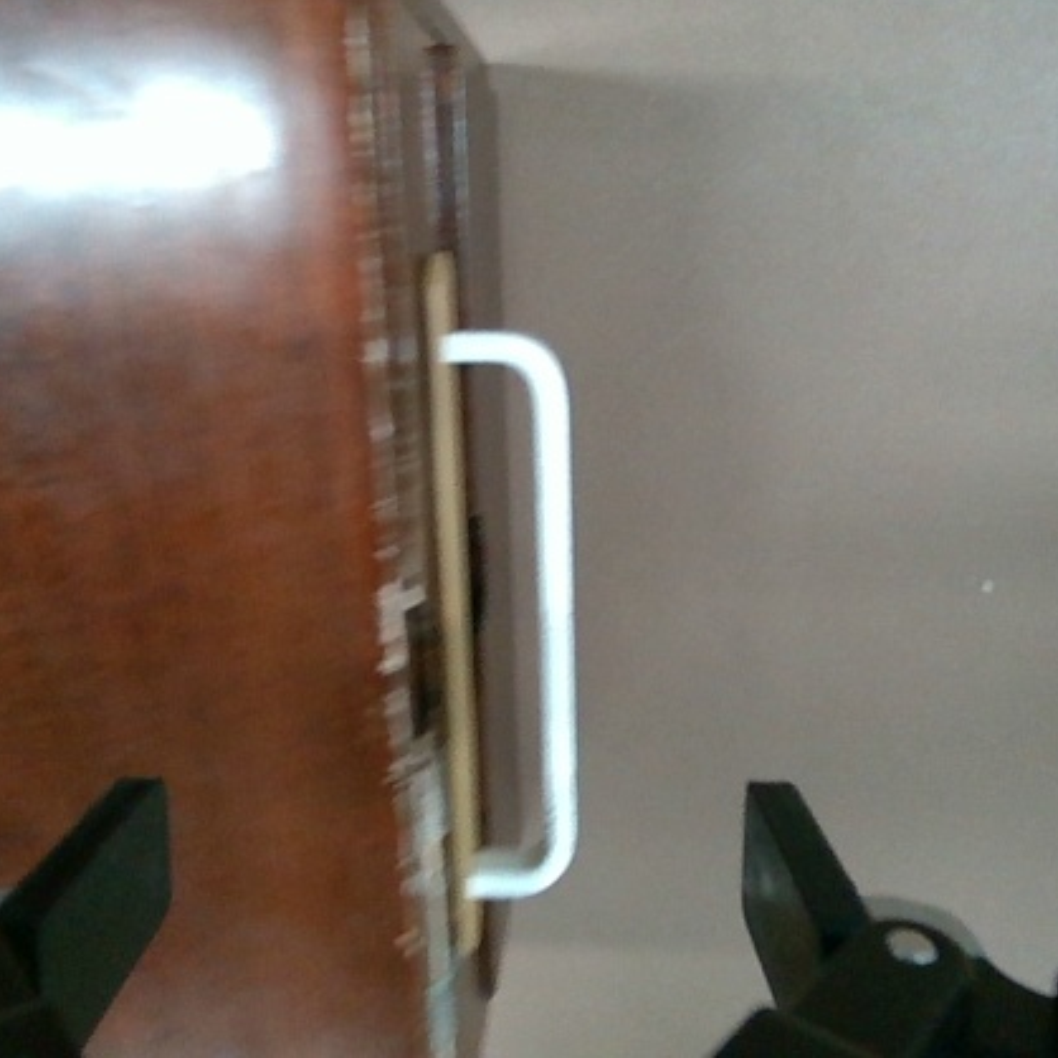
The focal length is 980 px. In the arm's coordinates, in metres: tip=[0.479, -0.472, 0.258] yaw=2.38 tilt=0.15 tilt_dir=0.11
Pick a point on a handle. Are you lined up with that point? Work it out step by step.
Handle: pixel (553, 606)
Where the gripper would land: (550, 483)
Offset right in the image ≈ 0.010 m
Offset up in the image ≈ -0.002 m
Image right, in the arm's axes = (cos(yaw), sin(yaw)) = (cos(2.38), sin(2.38)) = (-0.724, 0.690)
Image up, in the arm's axes = (-sin(yaw), cos(yaw)) = (-0.690, -0.724)
Move = offset right * image right + offset up * image up = 0.010 * (-0.724, 0.690) + (-0.002) * (-0.690, -0.724) = (-0.006, 0.008) m
Target = tip + move = (0.479, -0.472) + (-0.006, 0.008) = (0.473, -0.464) m
Distance to move = sqrt((-0.006)^2 + 0.008^2) = 0.010 m
Lined up (within 0.02 m)? 0.010 < 0.02, so yes
